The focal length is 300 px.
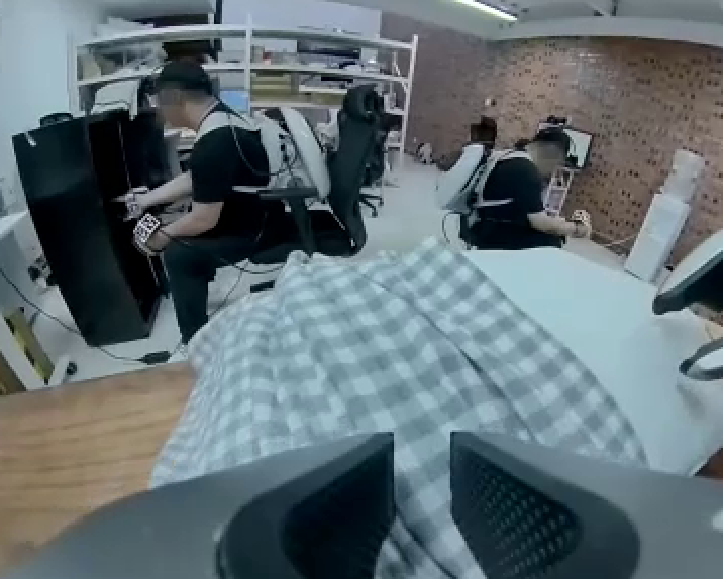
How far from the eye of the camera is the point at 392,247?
229.7cm

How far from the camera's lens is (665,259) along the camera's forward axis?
6.378 feet

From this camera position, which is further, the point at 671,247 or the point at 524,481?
the point at 671,247

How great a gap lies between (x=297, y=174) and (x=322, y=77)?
2759 millimetres

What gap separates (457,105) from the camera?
458.5 cm

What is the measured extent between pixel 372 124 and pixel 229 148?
0.582 metres

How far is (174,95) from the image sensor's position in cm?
95.7

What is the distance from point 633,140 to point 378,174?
2.707 meters

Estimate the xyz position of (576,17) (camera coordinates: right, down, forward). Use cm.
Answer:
(241.5, -336.1, 237.7)

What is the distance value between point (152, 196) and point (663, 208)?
3588mm

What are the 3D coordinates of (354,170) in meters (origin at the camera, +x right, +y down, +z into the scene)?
(-0.039, -0.502, 1.262)

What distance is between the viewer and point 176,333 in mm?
1442

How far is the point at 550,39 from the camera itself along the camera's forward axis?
281.2cm

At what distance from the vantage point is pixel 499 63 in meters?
3.634

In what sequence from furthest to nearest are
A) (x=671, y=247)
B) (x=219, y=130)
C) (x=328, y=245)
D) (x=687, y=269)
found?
1. (x=671, y=247)
2. (x=328, y=245)
3. (x=219, y=130)
4. (x=687, y=269)

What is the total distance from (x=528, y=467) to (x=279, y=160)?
4.238ft

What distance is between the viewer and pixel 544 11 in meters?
2.606

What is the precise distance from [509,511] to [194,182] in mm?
1218

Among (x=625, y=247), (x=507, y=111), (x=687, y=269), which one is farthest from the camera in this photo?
(x=507, y=111)

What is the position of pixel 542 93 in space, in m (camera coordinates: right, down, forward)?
(2.233, -2.579, 3.131)

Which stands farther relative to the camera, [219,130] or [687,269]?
[219,130]

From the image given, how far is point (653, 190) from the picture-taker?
2150 millimetres
